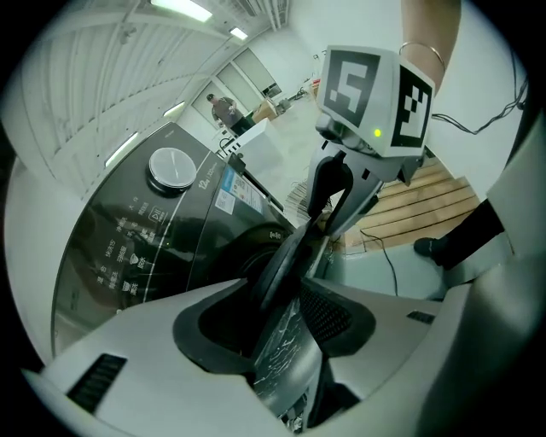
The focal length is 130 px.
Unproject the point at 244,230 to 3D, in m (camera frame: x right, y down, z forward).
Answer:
(-0.052, 0.027, 0.230)

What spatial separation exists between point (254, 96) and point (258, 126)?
3447 mm

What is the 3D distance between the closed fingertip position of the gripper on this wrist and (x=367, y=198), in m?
0.111

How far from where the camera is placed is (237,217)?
0.225m

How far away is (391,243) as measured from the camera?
0.582 metres

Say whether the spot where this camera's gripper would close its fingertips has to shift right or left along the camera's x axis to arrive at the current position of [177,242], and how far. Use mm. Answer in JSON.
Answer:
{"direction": "left", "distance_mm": 122}

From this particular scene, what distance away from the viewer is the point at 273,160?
2158 mm

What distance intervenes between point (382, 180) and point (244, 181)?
0.853ft

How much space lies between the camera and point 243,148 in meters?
1.968

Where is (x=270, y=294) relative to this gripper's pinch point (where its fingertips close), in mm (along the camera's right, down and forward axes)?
(-11, 13, -11)

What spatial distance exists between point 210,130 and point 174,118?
1492 millimetres

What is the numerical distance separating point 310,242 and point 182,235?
0.495ft

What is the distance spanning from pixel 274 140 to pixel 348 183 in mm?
2193

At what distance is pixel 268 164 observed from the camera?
7.263ft

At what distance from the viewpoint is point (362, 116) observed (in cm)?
6.7

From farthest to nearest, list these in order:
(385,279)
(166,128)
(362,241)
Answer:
(362,241), (385,279), (166,128)

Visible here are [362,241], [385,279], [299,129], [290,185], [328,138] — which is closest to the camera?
[328,138]

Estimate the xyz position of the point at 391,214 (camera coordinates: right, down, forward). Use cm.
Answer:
(72.7, -0.4, 63.6)

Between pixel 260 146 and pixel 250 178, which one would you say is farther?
pixel 260 146

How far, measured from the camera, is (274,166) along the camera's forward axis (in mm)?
2210

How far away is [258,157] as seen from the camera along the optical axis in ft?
6.900

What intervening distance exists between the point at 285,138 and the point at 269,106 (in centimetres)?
195.7

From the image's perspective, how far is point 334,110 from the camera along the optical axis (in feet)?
0.290

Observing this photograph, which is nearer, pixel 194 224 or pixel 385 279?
pixel 194 224

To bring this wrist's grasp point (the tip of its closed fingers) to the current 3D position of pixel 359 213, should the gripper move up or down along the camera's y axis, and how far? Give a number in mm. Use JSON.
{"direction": "up", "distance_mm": 55}

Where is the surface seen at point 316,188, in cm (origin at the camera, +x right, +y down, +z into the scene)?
(6.2, -3.9, 18.0)

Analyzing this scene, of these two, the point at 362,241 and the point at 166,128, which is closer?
the point at 166,128
